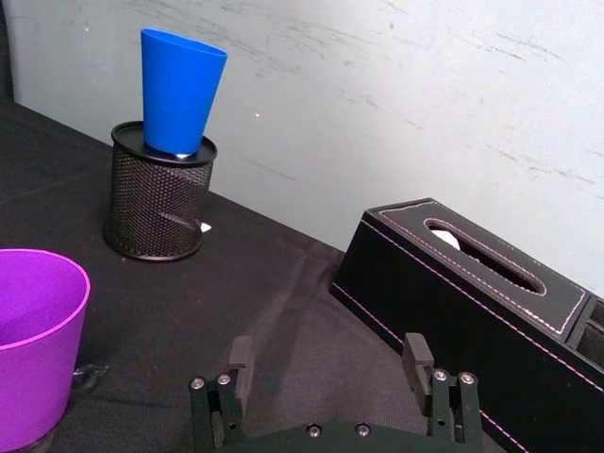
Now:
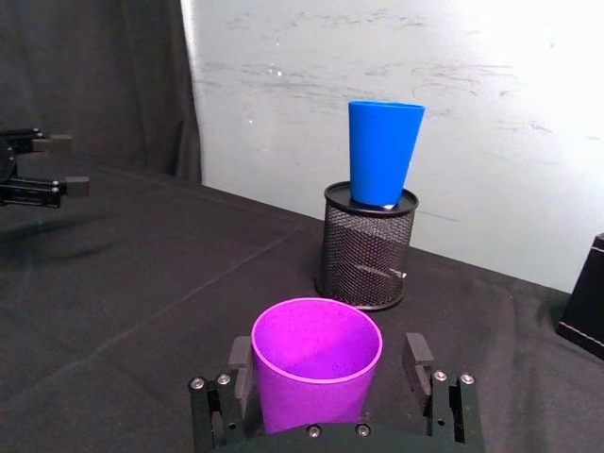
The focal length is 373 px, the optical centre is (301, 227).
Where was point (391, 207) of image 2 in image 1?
[185, 156]
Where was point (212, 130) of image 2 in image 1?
[35, 28]
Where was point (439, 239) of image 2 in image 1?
[276, 195]
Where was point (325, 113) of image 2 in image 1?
hidden
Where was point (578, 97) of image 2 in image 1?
[404, 82]
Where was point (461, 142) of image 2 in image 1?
[305, 103]
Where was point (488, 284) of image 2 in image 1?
[288, 243]
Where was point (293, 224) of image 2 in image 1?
[104, 159]
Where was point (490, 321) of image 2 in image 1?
[275, 278]
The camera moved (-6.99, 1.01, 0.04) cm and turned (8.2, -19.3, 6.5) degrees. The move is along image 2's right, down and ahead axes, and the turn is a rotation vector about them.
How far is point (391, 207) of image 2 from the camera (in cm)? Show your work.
Match in image 1: (185, 156)
Lens distortion: small
Without the rotation = (185, 156) rotated by (-8.2, 19.3, -6.5) degrees = (311, 218)
Parallax in x = 311 - 391 = -80 px
Pixels from centre = 311 - 301 = 10 px
Depth = (focal length * move right - pixels from centre * move ahead) / parallax = (373 * (-6.99) - 10 * 0.04) / (-80) = (-2607.27 - 0.4) / (-80) = -2607.67 / (-80) = 32.6 cm
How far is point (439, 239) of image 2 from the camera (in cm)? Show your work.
Match in image 1: (276, 195)
Lens distortion: small
Without the rotation = (276, 195) rotated by (-8.2, 19.3, -6.5) degrees = (404, 244)
Parallax in x = 404 - 439 = -35 px
Pixels from centre = 404 - 301 = 103 px
Depth = (focal length * move right - pixels from centre * move ahead) / parallax = (373 * (-6.99) - 103 * 0.04) / (-35) = (-2607.27 - 4.12) / (-35) = -2611.39 / (-35) = 74.6 cm
